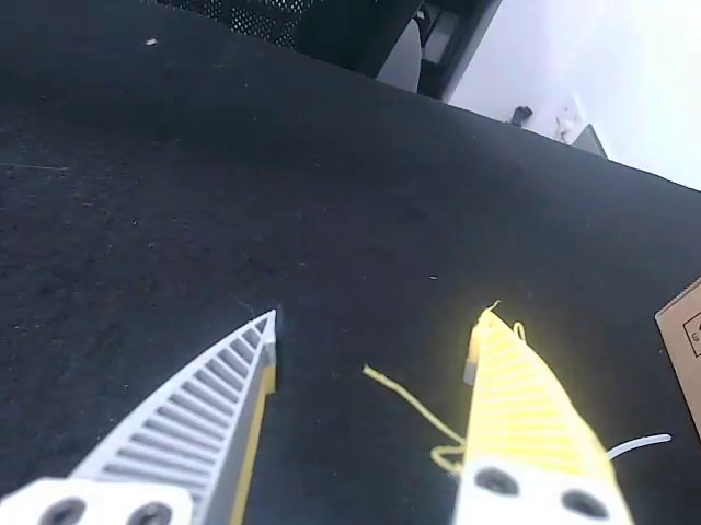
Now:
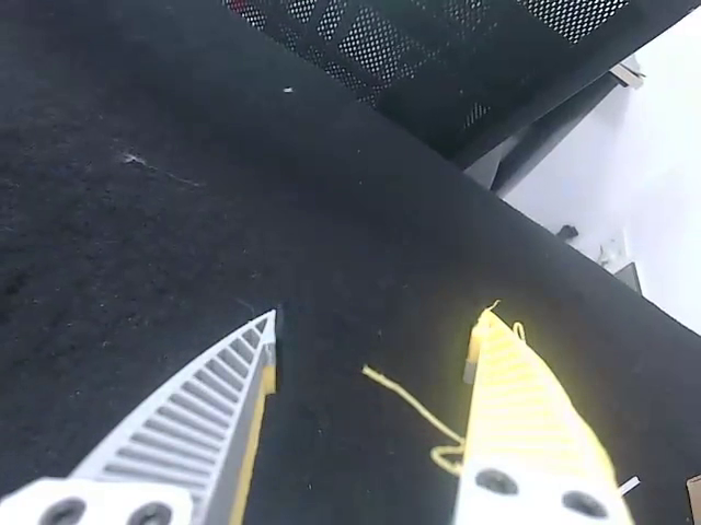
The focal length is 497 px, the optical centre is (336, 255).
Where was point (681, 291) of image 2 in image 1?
[642, 137]
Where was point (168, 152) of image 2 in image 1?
[25, 142]
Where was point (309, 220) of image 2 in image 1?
[203, 170]
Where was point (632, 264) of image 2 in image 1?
[589, 126]
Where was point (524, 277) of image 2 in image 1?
[450, 164]
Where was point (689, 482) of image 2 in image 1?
[657, 315]
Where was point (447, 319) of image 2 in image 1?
[375, 229]
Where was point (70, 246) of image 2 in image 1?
out of view
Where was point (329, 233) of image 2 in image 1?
[228, 177]
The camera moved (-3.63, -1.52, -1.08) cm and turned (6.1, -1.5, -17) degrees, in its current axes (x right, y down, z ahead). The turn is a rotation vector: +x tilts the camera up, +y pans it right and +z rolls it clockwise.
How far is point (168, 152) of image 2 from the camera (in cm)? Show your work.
Same point in image 1: (25, 142)
Lens distortion: small
Corrected for the turn = (25, 142) rotated by (-6.1, 1.5, 17) degrees = (87, 117)
Disparity in x = 87 - 168 = -81 px
Pixels from centre = 87 - 336 = -249 px
Depth = (focal length · move right - pixels from centre · move ahead) / disparity = (497 · (-3.63) - (-249) · (-1.08)) / (-81) = (-1804.11 - 268.92) / (-81) = -2073.03 / (-81) = 25.6 cm
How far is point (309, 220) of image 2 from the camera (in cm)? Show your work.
Same point in image 1: (203, 170)
Lens distortion: small
Corrected for the turn = (203, 170) rotated by (-6.1, 1.5, 17) degrees = (241, 191)
Disparity in x = 241 - 309 = -68 px
Pixels from centre = 241 - 336 = -95 px
Depth = (focal length · move right - pixels from centre · move ahead) / disparity = (497 · (-3.63) - (-95) · (-1.08)) / (-68) = (-1804.11 - 102.6) / (-68) = -1906.71 / (-68) = 28.0 cm
